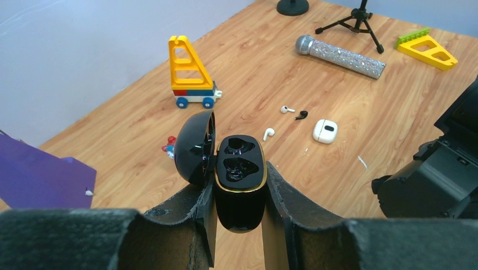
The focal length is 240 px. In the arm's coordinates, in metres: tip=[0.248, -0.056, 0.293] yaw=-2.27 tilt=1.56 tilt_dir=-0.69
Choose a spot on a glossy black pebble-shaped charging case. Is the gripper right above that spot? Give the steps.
Glossy black pebble-shaped charging case: at (239, 194)
Spot straight below the gripper: (241, 165)
Error right in the picture ≈ 0.005 m
Error up in the picture ≈ -0.037 m
Picture right, in the arm's axes = (cos(yaw), sin(yaw)) = (cos(-2.27), sin(-2.27)) = (-0.644, -0.765)
Picture up, in the arm's axes = (-sin(yaw), cos(yaw)) = (0.765, -0.644)
Move = error right * picture right + error up * picture up = 0.005 * (-0.644, -0.765) + (-0.037) * (0.765, -0.644) = (-0.032, 0.020) m
New position = tip + move = (0.248, -0.056) + (-0.032, 0.020) = (0.216, -0.036) m
Length of the move = sqrt((-0.032)^2 + 0.020^2) = 0.038 m
Lined up (within 0.02 m)? 0.038 >= 0.02, so no
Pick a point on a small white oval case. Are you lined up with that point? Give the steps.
Small white oval case: at (324, 130)
Spot straight below the gripper: (241, 165)
Error right in the picture ≈ 0.130 m
Error up in the picture ≈ 0.232 m
Picture right, in the arm's axes = (cos(yaw), sin(yaw)) = (cos(-2.27), sin(-2.27)) = (-0.644, -0.765)
Picture up, in the arm's axes = (-sin(yaw), cos(yaw)) = (0.765, -0.644)
Move = error right * picture right + error up * picture up = 0.130 * (-0.644, -0.765) + 0.232 * (0.765, -0.644) = (0.094, -0.249) m
New position = tip + move = (0.248, -0.056) + (0.094, -0.249) = (0.342, -0.305) m
Length of the move = sqrt(0.094^2 + (-0.249)^2) = 0.266 m
Lined up (within 0.02 m)? 0.266 >= 0.02, so no
